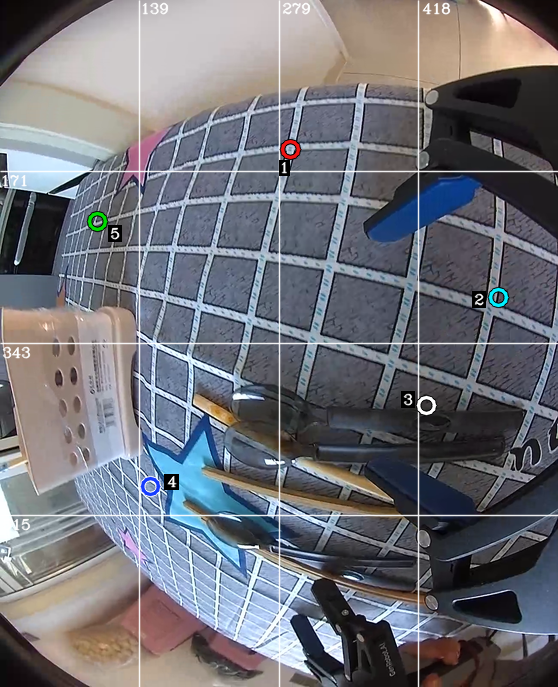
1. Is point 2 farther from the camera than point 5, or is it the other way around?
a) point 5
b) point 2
a
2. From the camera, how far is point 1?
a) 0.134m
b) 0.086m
a
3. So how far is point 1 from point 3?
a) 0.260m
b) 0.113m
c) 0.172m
c
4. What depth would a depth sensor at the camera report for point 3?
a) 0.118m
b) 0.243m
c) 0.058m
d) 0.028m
a
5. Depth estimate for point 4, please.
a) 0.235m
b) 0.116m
a
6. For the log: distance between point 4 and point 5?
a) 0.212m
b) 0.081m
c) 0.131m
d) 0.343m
d
